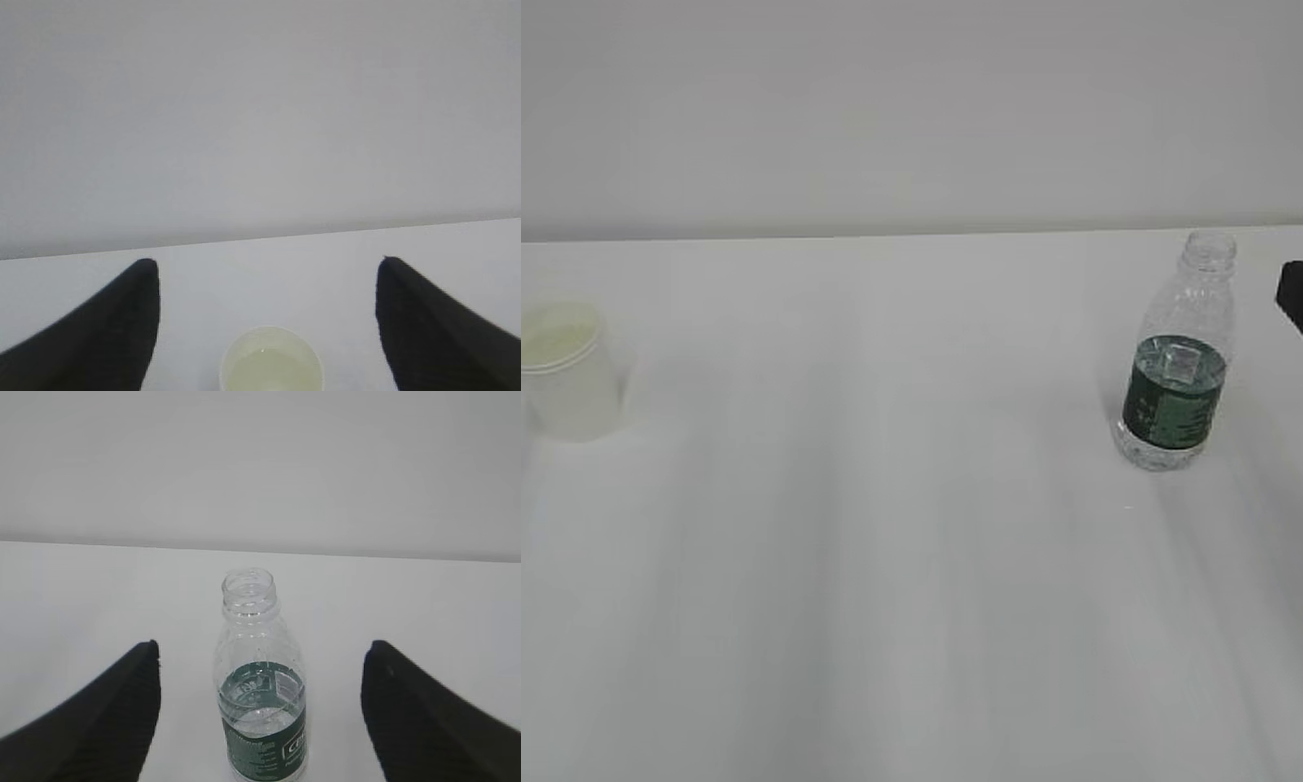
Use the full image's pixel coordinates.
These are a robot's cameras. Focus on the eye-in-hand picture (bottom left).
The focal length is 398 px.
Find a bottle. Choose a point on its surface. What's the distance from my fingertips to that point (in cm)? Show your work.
Where the fingertips would meet: pixel (258, 656), depth ≈ 12.1 cm
Bottle: pixel (260, 676), depth ≈ 23.6 cm
Forward = object depth - fingertip depth = 23.6 - 12.1 = 11.5 cm
Right of the fingertips ≈ 0.0 cm
Down from the fingertips ≈ 3.6 cm
Distance = sqrt(forward^2 + right^2 + down^2) = sqrt(11.5^2 + 0.0^2 + 3.6^2) = 12.1 cm
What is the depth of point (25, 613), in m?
0.485
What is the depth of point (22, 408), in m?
0.503
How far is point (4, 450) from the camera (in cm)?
54.7
